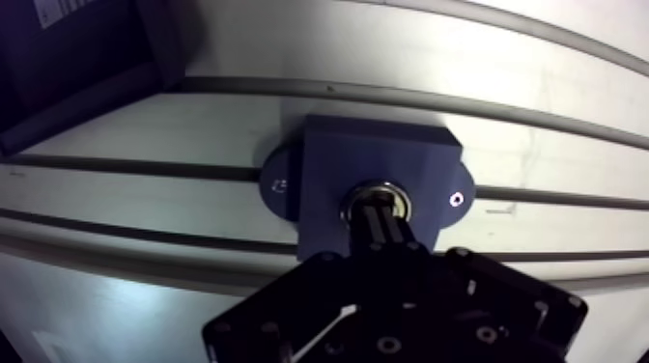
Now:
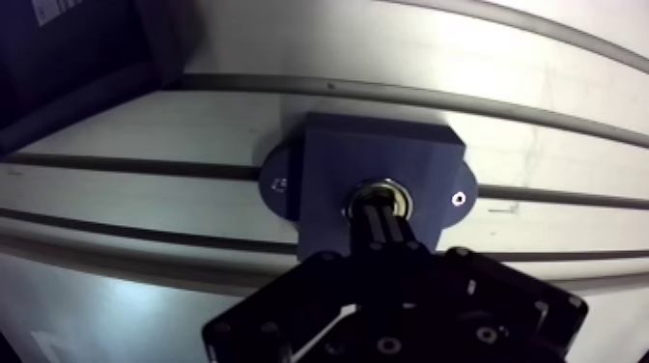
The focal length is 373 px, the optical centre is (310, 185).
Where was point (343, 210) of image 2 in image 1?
[342, 213]
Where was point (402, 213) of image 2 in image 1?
[401, 215]
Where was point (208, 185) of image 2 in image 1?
[208, 186]
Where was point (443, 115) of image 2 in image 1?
[441, 117]
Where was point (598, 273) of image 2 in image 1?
[596, 274]
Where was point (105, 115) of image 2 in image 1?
[107, 117]
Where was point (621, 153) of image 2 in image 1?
[618, 155]
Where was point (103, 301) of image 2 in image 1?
[105, 301]
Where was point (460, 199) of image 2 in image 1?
[457, 199]
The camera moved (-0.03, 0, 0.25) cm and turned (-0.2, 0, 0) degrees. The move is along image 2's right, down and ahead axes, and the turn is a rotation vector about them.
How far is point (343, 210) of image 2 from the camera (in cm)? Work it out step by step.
Match in image 1: (342, 213)
Lens distortion: small
Without the rotation = (342, 213) rotated by (0.2, 0, 0) degrees = (342, 212)
Parallax in y = 212 − 210 = 2 px, too small to triangulate
Estimated depth ≈ 17.7 cm
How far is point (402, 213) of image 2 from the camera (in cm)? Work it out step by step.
Match in image 1: (401, 215)
Lens distortion: small
Without the rotation = (401, 215) rotated by (0.2, 0, 0) degrees = (401, 214)
Parallax in x = 401 − 402 = -1 px, too small to triangulate
Estimated depth ≈ 17.5 cm
